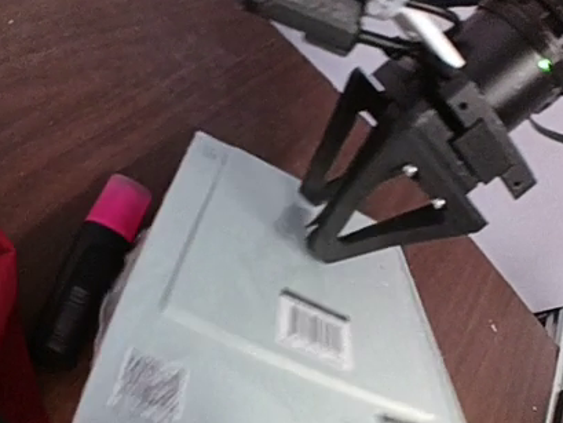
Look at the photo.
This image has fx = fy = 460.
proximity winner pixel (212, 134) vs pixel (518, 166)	Pixel (518, 166).
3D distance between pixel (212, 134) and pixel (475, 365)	0.272 meters.
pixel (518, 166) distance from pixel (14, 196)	0.242 meters.
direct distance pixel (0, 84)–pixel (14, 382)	0.179 meters.
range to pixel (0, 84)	0.243 meters.
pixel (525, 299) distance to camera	0.489 meters.
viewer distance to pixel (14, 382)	0.161 meters.
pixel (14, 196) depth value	0.220 meters.
